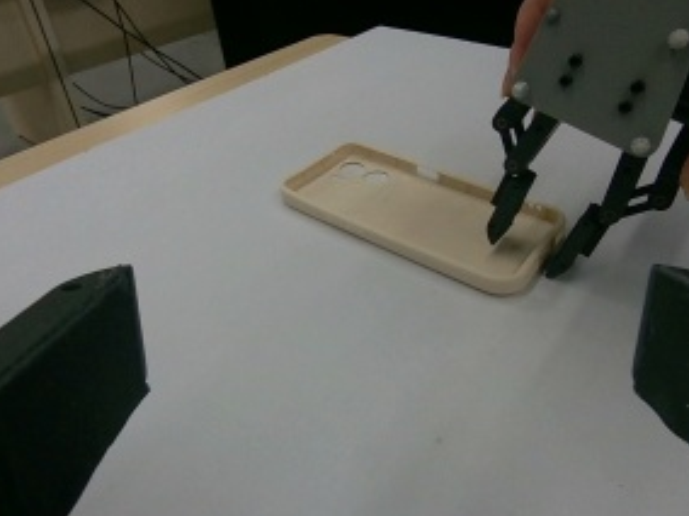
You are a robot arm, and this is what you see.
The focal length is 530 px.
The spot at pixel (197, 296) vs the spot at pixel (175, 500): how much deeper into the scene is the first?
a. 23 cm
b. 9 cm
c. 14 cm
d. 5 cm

b

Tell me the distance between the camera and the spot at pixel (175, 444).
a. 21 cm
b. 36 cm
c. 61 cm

a

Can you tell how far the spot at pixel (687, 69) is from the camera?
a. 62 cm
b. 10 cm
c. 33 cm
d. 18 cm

d

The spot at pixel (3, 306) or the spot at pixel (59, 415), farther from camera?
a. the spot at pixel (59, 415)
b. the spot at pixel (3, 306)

b

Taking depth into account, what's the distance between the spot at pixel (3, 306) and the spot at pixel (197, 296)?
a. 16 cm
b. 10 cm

b

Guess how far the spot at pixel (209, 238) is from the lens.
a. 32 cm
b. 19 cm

a

